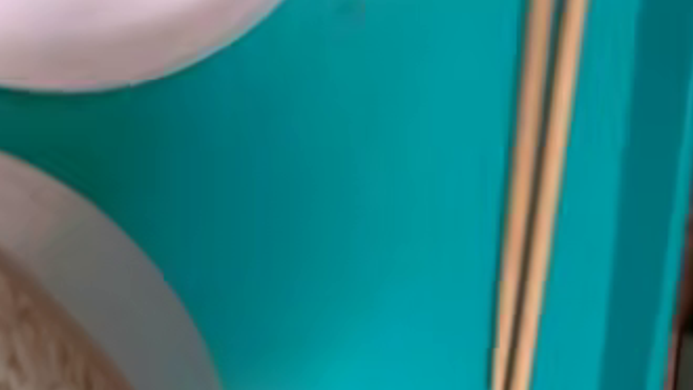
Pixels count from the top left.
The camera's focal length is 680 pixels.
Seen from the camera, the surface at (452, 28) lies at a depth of 0.239 m.
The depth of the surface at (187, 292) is 0.243 m.
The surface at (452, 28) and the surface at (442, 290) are 0.092 m apart.
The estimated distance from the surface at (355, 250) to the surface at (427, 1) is 0.087 m.
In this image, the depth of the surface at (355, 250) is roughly 0.250 m.
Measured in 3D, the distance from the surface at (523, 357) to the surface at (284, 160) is 0.116 m.
